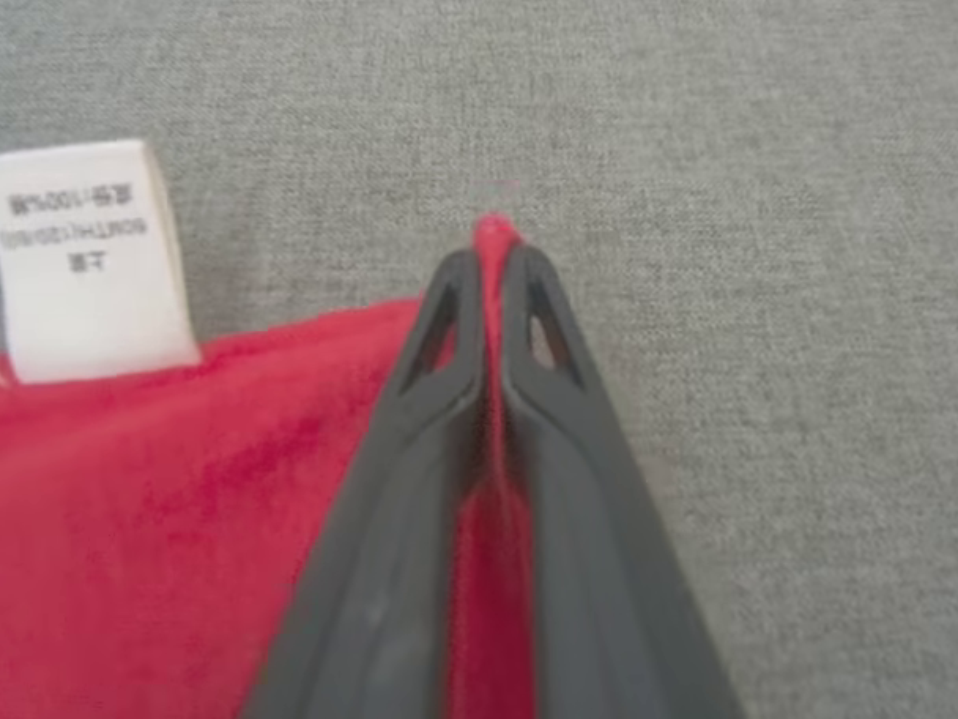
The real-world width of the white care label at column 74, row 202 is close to 25 mm.
